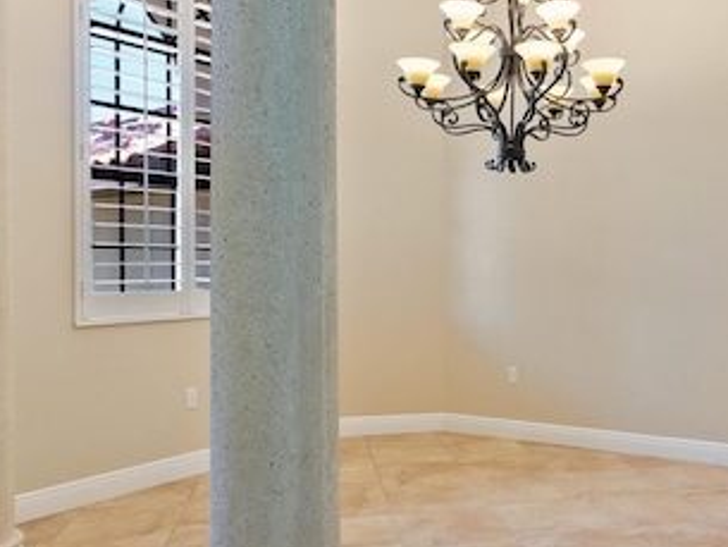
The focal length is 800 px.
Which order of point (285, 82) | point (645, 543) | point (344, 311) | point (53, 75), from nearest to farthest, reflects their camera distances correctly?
point (285, 82)
point (645, 543)
point (53, 75)
point (344, 311)

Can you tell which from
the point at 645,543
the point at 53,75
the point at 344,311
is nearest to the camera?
the point at 645,543

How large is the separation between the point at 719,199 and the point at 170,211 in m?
3.25

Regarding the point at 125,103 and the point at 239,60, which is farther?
the point at 125,103

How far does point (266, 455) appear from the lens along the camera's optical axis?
7.06 ft

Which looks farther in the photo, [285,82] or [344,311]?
[344,311]

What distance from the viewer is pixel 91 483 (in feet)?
14.9

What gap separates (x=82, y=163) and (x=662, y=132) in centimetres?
333

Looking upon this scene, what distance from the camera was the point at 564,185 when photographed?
5.20m

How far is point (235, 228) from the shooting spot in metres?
2.15

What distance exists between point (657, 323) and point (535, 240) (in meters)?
1.02

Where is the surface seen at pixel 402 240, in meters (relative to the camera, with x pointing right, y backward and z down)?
(0.30, -5.74, -0.24)

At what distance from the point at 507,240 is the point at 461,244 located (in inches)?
14.3

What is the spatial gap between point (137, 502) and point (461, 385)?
2265 mm

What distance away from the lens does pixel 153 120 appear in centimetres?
478

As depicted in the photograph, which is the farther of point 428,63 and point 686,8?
point 686,8

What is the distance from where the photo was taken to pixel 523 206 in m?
5.39

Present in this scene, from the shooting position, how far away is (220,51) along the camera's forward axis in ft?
7.10

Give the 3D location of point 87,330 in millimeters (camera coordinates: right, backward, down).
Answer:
(-1408, -4553, 295)

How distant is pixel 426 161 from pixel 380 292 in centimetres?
100

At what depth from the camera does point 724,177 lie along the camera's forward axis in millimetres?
4528

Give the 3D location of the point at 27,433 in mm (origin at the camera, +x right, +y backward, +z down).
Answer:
(-1604, -4327, 781)

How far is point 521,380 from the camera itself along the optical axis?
5444 mm
